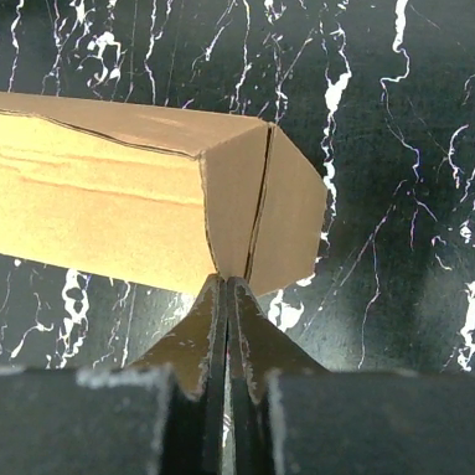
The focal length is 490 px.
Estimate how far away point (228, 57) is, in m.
0.357
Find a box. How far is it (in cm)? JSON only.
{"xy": [156, 196], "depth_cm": 16.4}
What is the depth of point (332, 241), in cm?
32.8
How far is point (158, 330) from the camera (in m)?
0.365
